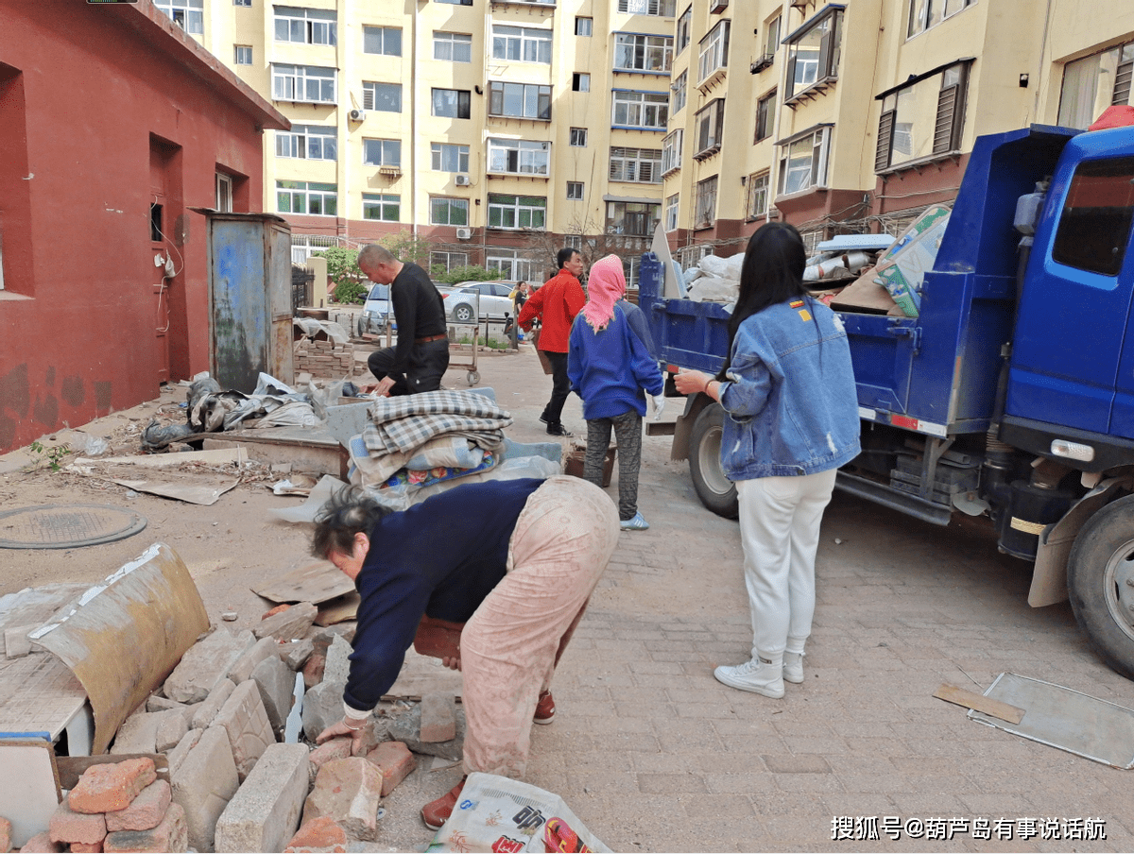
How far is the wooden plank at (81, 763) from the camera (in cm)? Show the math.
Edge pixels: (57, 773), (168, 768)
Actual size ≈ 33.0 cm
Apparent size = √((168 - 57)² + (773 - 768)²) = 111 px
Focal length ≈ 800 px
Depth = focal length · actual size / apparent size = 800 · 33.0 / 111 = 237.8 cm
